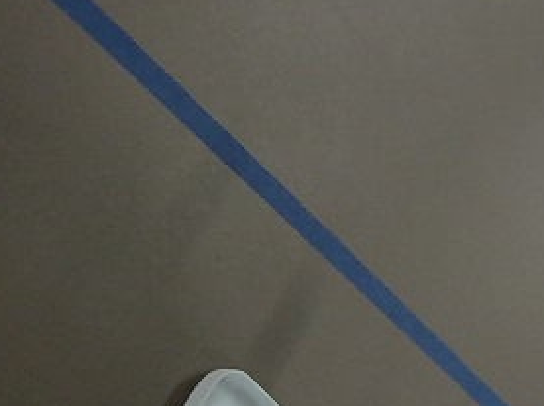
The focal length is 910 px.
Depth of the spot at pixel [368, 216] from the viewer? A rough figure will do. Roughly 15 inches from the viewpoint.
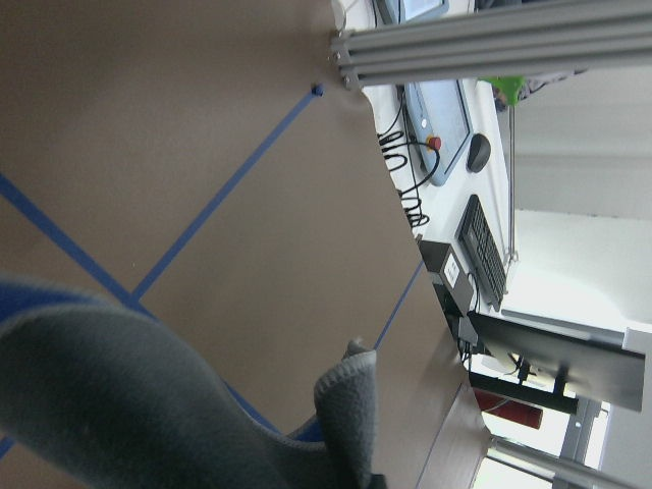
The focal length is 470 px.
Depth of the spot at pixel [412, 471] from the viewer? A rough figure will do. Roughly 37 inches from the viewpoint.
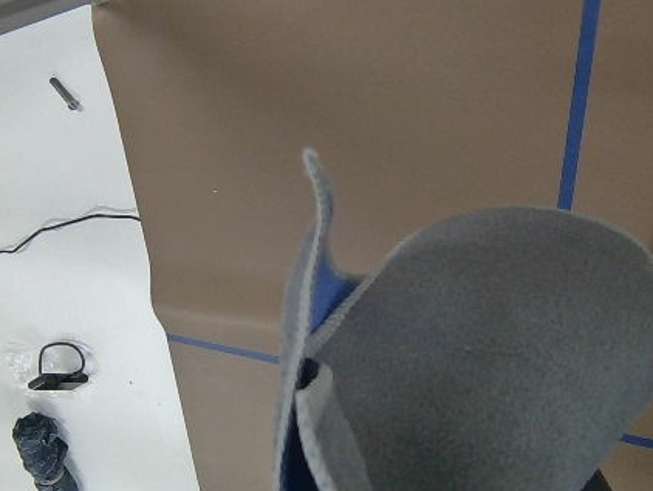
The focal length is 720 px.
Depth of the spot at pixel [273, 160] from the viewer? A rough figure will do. Roughly 25 inches from the viewpoint.
